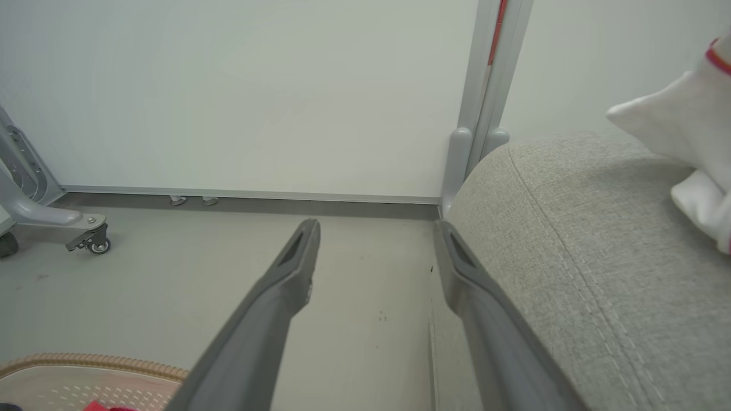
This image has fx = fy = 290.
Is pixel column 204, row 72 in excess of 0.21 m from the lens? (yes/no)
Yes
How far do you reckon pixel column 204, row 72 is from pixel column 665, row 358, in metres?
0.634 m
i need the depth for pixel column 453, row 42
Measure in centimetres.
44.3 cm
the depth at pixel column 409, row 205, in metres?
0.719 m
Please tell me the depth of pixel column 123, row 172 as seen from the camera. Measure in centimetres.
63.8 cm
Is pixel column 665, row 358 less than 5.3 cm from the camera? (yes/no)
No
